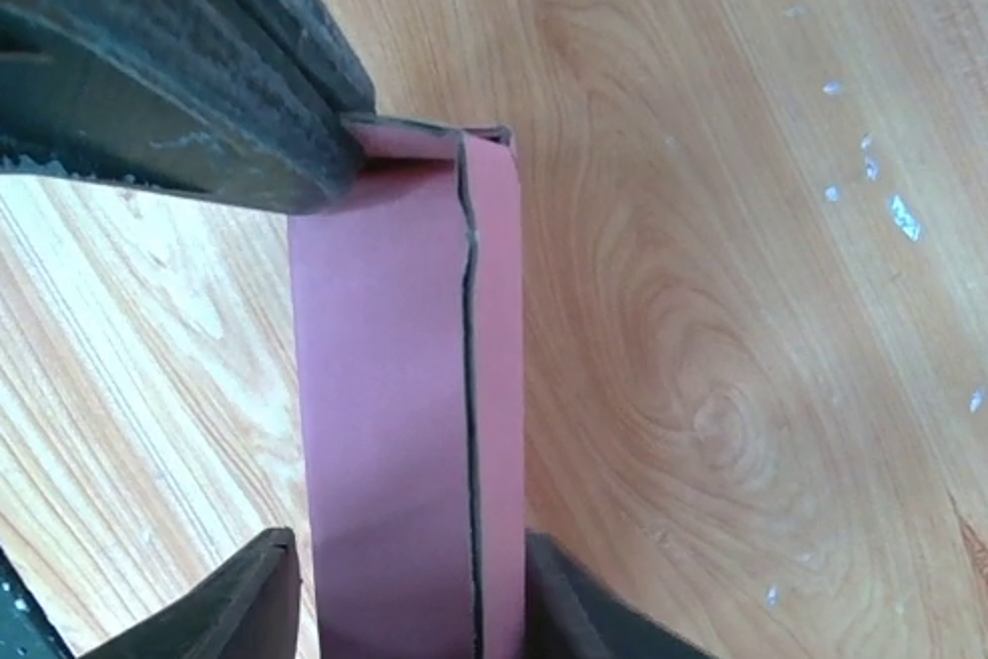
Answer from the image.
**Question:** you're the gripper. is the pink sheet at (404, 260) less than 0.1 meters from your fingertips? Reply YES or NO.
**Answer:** YES

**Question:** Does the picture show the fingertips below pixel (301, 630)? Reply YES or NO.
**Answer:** NO

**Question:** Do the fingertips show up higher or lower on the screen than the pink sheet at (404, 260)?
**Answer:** lower

